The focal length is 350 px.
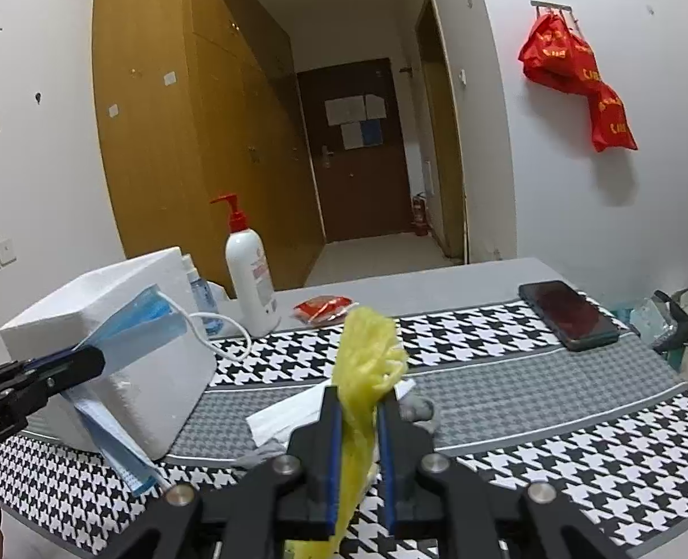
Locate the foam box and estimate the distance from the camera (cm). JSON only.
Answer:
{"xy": [151, 403], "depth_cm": 27.0}

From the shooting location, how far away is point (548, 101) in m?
1.07

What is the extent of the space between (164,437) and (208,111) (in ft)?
5.25

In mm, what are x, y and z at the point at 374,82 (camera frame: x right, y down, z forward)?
(308, -2179, 3416)

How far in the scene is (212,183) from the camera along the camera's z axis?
4.921ft

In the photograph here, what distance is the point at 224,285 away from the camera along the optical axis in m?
1.60

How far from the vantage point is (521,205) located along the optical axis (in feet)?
4.06

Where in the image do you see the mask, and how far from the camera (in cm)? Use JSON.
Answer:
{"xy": [140, 324], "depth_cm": 17.9}

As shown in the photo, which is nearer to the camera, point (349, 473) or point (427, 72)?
point (349, 473)

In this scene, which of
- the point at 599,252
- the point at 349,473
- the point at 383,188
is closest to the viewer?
the point at 349,473

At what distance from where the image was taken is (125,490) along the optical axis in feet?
0.75

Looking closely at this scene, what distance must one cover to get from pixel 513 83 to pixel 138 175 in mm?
1682

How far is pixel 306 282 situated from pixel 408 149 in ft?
6.34

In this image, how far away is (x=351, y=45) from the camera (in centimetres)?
328.1

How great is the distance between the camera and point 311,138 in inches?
145.83

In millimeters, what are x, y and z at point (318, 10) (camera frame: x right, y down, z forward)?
(-287, -2758, 2781)

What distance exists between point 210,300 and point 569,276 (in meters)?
1.43

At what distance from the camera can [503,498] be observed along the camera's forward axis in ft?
0.19

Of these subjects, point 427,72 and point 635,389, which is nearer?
point 635,389

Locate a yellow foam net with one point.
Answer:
[366, 369]
